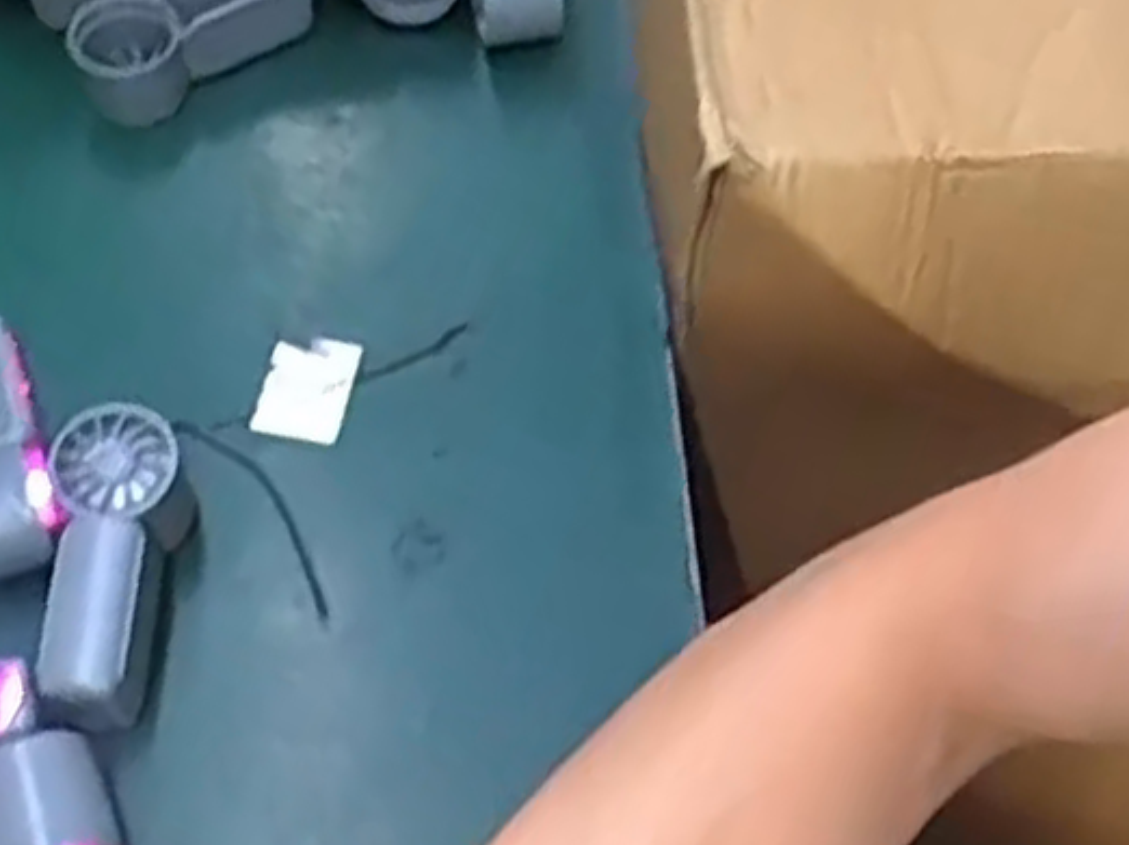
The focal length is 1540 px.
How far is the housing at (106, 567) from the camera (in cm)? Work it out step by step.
Edge pixels: (129, 401), (106, 730)
True span ~ 10.3 cm
Span in the image = sqrt((129 - 106)**2 + (730 - 401)**2) = 330 px
Distance = focal length * true span / span in the image = 1540 * 10.3 / 330 = 48.1 cm
